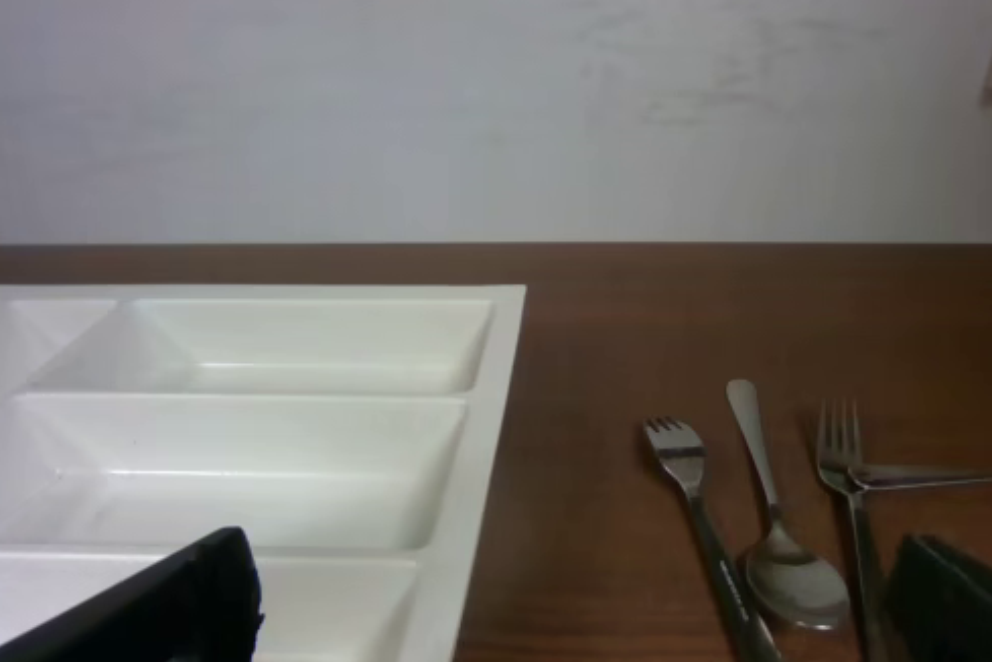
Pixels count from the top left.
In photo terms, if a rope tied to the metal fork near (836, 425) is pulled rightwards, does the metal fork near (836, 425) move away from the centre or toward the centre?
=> Away from the centre.
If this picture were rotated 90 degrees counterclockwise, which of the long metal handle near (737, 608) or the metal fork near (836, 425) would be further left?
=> The metal fork.
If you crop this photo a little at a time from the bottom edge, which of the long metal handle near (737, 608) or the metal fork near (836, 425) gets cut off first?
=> The long metal handle.
